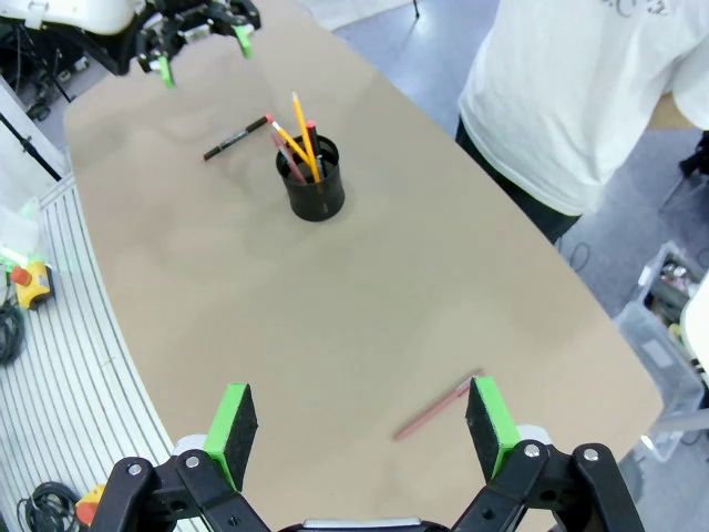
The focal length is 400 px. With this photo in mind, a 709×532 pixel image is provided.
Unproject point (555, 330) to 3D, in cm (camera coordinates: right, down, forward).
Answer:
(27.4, 7.3, 50.4)

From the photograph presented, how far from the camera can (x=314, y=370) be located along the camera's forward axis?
0.504 meters

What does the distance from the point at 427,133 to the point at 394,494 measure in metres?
0.540

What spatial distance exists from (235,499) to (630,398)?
0.572m

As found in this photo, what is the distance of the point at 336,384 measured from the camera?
49.7 cm

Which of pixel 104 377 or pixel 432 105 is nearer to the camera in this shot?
pixel 104 377

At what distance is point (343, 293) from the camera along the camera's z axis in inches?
21.19

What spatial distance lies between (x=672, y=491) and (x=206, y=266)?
6.422ft

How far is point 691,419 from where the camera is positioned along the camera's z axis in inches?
42.98

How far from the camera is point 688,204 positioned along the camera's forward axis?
1613 mm

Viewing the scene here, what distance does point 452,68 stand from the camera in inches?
77.79

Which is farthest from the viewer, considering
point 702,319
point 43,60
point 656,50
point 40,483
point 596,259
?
point 43,60

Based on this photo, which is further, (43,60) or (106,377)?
(43,60)

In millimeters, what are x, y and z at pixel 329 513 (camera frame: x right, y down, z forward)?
(-33, 291, 438)

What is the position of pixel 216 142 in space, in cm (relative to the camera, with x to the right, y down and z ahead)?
(-24.1, -23.4, 64.3)

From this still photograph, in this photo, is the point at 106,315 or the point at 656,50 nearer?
the point at 656,50

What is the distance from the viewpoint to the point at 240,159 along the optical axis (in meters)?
0.627

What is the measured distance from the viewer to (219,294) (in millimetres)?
545

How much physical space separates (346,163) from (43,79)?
10.010 feet

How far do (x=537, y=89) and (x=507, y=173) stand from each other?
0.679 ft

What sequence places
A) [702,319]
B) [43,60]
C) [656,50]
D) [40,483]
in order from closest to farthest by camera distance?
[656,50] → [702,319] → [40,483] → [43,60]

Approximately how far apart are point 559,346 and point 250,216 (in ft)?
1.582

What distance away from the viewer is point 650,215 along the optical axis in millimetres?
1594
